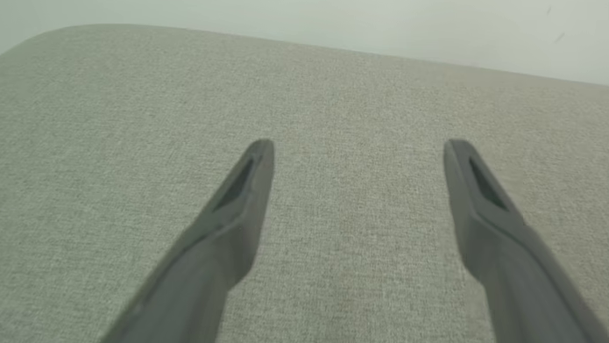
Roughly how far is pixel (460, 2) from pixel (212, 266) in the actual scene? 57.4 cm
Camera distance of pixel (215, 28)? 60.9 cm
Estimate how far from the lens pixel (378, 201) is. 25.8 cm
Which is closer to the camera if you compare pixel (477, 113) and pixel (212, 266)? pixel (212, 266)
Relative to the camera, is pixel (273, 289) nearer than pixel (460, 2)? Reply YES or NO. YES
What is the Euclidean distance between pixel (51, 230) and pixel (215, 28)? 43.6 cm
Range to pixel (51, 230)? 24.1 cm
